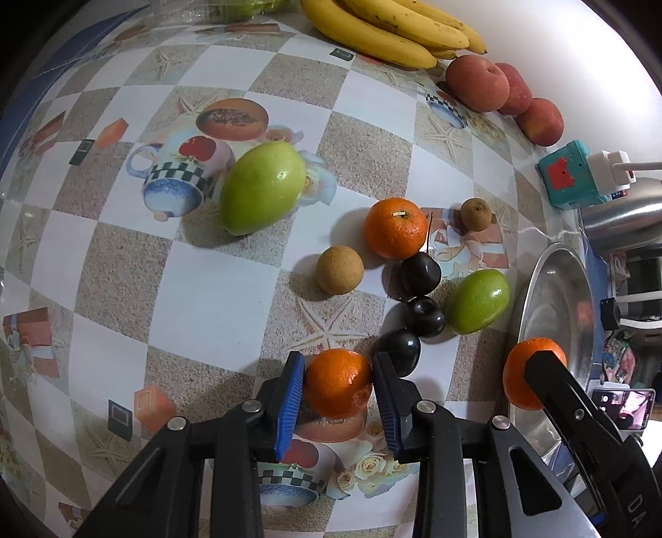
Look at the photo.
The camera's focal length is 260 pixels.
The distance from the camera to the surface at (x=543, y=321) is 207 millimeters.
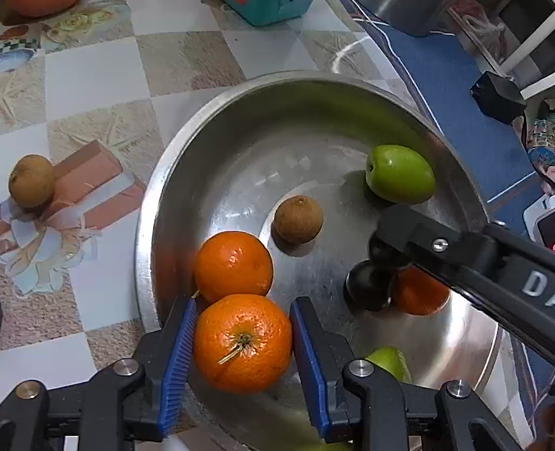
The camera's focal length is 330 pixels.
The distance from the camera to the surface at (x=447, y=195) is 222 millimeters.
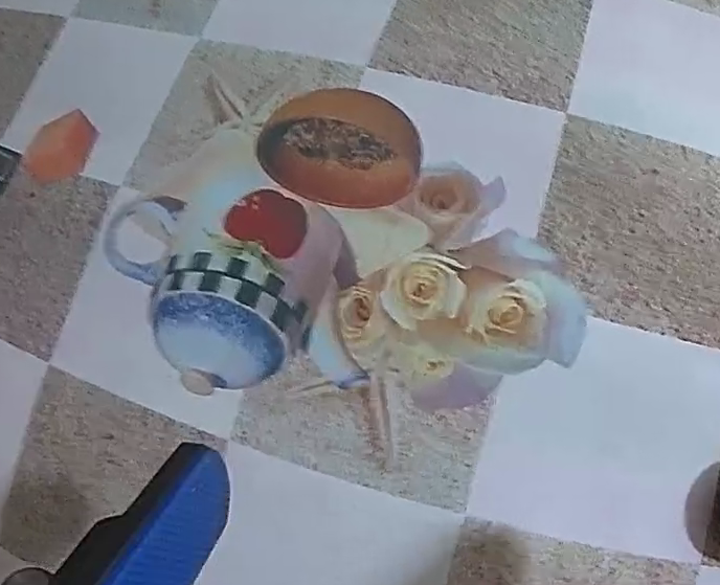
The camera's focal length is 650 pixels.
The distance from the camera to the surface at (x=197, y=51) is 212 millimeters.
